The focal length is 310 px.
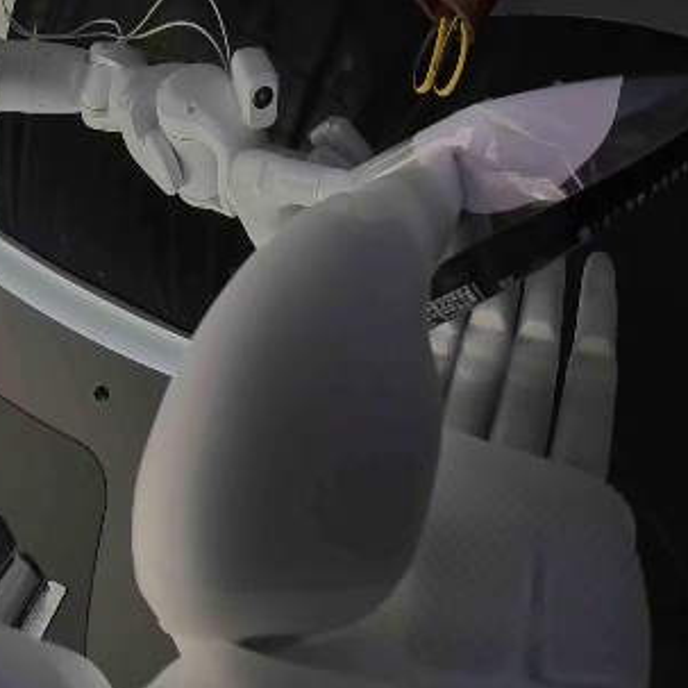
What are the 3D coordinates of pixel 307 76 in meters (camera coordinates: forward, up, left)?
(0.896, 0.743, 0.143)

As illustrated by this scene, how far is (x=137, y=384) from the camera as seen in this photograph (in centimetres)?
131.2

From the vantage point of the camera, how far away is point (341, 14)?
759 millimetres

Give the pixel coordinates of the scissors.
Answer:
(439, 55)

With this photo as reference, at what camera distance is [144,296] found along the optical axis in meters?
1.404

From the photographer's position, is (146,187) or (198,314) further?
(198,314)

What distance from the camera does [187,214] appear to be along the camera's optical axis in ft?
3.886

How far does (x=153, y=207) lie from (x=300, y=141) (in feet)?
2.273

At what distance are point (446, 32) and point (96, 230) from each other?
5.101ft

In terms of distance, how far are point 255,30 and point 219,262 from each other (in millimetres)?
838

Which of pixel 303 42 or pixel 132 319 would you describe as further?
pixel 132 319

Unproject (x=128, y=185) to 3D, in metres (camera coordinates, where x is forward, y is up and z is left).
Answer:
(1.047, 0.491, 0.932)

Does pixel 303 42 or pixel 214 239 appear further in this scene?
pixel 214 239

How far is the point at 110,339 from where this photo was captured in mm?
1310

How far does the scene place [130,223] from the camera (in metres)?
1.153

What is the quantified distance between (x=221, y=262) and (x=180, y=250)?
0.200m

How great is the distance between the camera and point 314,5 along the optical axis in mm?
731

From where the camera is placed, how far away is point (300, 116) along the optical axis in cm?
100.4
